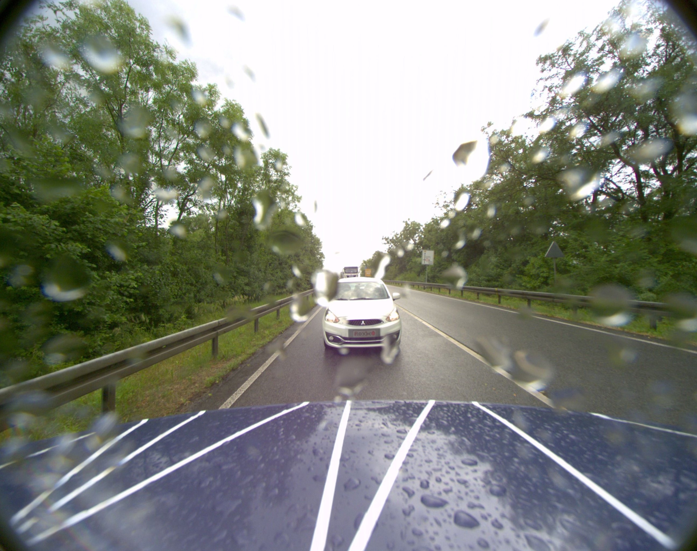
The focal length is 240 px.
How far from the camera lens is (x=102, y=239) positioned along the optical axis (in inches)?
222

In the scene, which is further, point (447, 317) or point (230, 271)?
point (230, 271)

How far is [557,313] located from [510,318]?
2423mm

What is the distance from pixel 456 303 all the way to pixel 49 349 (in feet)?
46.6

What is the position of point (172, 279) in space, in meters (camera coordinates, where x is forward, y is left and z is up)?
(9.10, 6.60, -0.07)

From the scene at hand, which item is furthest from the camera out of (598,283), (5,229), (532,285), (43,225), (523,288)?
(523,288)

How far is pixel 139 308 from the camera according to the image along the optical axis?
264 inches

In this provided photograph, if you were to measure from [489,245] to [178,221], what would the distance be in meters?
21.1

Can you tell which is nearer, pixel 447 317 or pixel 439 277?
pixel 447 317

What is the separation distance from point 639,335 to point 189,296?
13.0 meters

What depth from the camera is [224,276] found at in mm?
12260

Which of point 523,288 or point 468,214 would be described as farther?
point 468,214

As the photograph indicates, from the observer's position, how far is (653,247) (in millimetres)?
9435

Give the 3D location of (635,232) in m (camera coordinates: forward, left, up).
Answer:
(9.76, -11.37, 1.80)

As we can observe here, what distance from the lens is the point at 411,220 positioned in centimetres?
4811

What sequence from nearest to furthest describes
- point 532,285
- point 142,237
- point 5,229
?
point 5,229, point 142,237, point 532,285

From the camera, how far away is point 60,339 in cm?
458

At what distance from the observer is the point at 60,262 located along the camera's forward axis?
4300mm

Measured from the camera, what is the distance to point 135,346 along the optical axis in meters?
5.88

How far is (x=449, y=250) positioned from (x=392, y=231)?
22.1 m

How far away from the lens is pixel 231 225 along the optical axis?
14.6 metres

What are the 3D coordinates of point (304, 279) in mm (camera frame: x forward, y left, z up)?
(28191, 5263, -95)

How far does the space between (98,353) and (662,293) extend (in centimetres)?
1438
